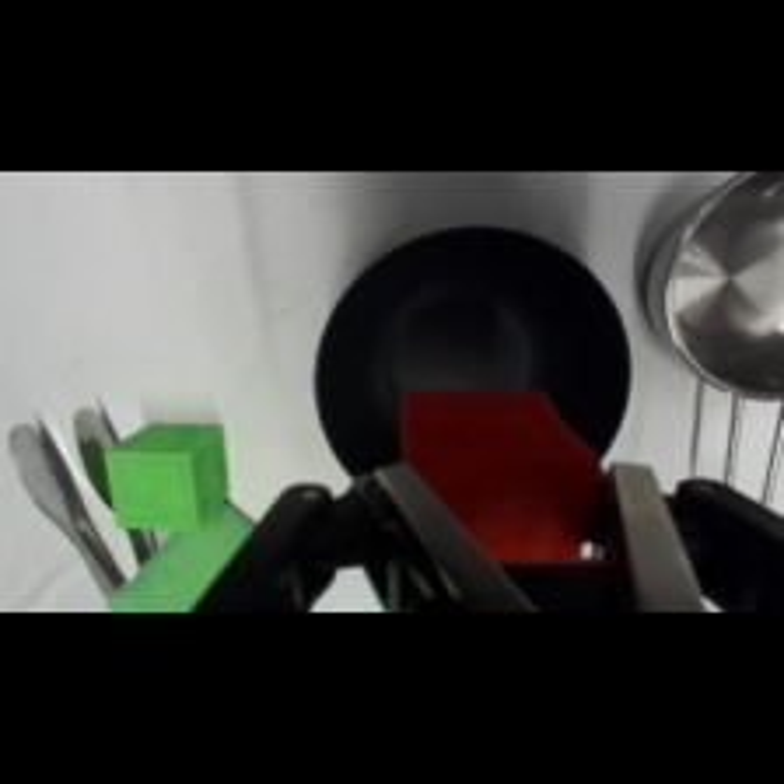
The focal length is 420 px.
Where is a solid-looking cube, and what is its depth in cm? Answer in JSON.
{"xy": [166, 477], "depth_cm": 27.7}
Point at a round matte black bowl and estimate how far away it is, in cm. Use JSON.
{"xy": [463, 309], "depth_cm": 28.5}
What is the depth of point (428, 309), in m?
0.286
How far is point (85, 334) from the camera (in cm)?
30.8
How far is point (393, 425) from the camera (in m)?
0.298
